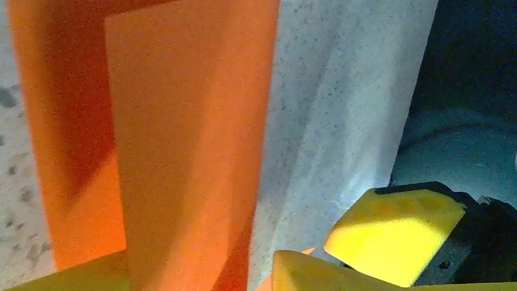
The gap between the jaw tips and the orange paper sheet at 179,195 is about 0.8 inches.
